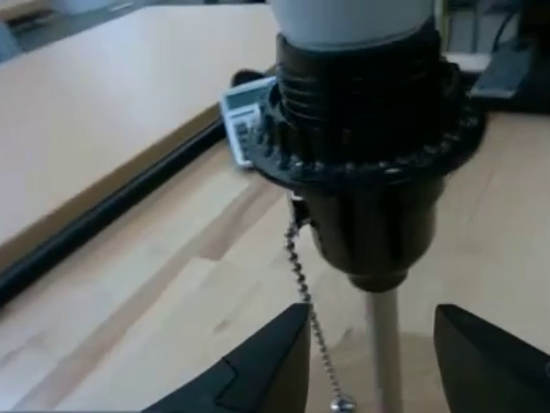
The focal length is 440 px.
Image-frame vertical shift to point the jaws at the black socket @ [364, 120]	up
